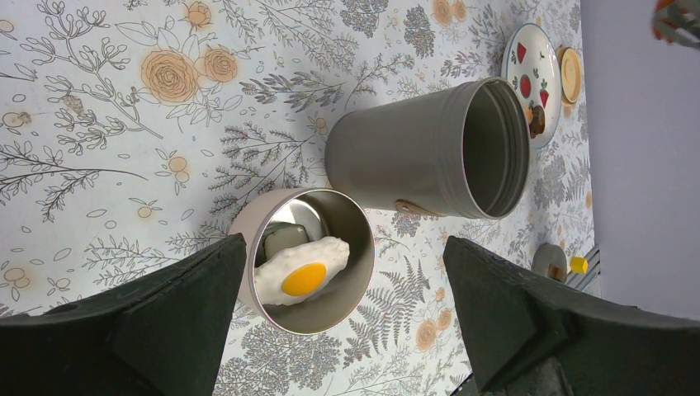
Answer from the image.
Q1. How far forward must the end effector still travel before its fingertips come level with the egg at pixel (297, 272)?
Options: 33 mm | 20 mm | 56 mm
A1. 56 mm

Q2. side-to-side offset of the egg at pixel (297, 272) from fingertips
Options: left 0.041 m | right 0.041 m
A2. left 0.041 m

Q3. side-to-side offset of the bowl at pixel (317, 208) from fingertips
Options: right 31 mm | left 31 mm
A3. left 31 mm

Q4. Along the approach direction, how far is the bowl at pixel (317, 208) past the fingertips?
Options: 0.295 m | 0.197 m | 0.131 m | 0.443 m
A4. 0.131 m

